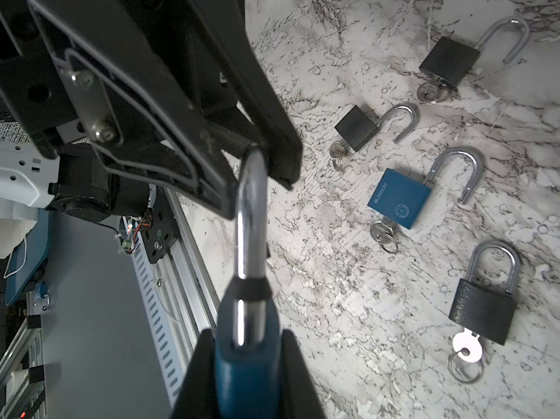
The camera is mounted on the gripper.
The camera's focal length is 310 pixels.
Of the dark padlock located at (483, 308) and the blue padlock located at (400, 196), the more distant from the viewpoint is the blue padlock.
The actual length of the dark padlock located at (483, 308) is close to 6.0 cm.
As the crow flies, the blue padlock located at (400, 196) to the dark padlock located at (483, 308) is 8.6 cm.
